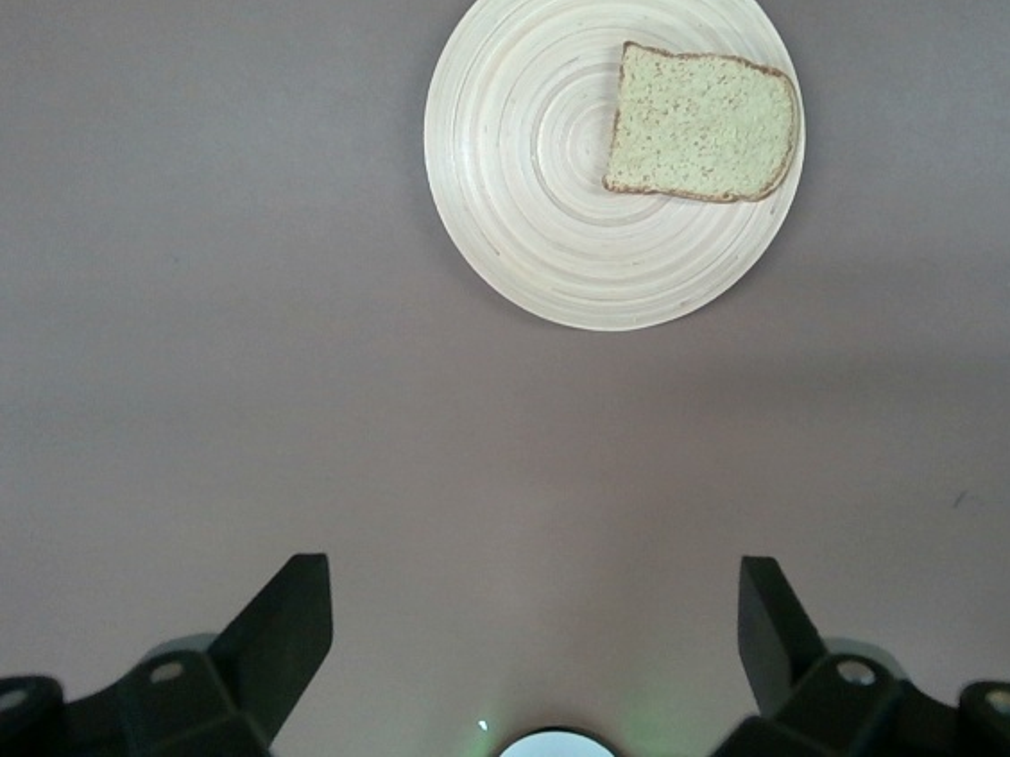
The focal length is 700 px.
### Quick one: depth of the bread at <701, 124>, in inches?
21.3 inches.

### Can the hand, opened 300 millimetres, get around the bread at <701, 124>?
Yes.

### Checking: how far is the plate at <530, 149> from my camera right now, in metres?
0.581 metres.

